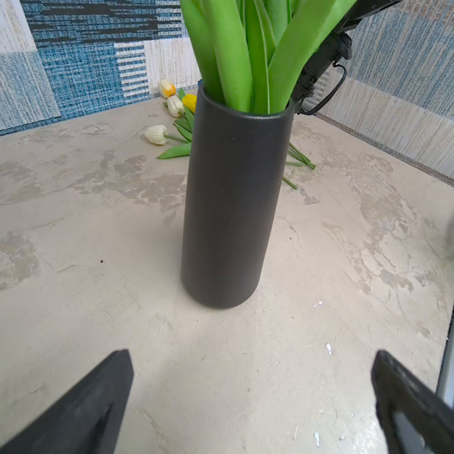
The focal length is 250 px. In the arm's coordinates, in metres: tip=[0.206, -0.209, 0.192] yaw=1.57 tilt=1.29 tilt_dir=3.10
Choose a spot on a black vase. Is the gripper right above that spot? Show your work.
Black vase: at (239, 150)
Going straight down, the gripper lands at: (216, 448)
Gap right in the picture ≈ -0.007 m (measured in the arm's xy plane; from this camera angle, the point appears right of the landing spot)
Gap up in the picture ≈ 0.119 m
Picture right, in the arm's axes = (cos(yaw), sin(yaw)) = (cos(1.57), sin(1.57)) = (0.001, 1.000)
Picture up, in the arm's axes = (-sin(yaw), cos(yaw)) = (-1.000, 0.001)
Move = gap right * picture right + gap up * picture up = -0.007 * (0.001, 1.000) + 0.119 * (-1.000, 0.001) = (-0.119, -0.007) m
Target = tip + move = (0.206, -0.209) + (-0.119, -0.007) = (0.087, -0.216) m
Length of the move = sqrt((-0.119)^2 + (-0.007)^2) = 0.119 m
Lined up (within 0.02 m)? 0.119 >= 0.02, so no
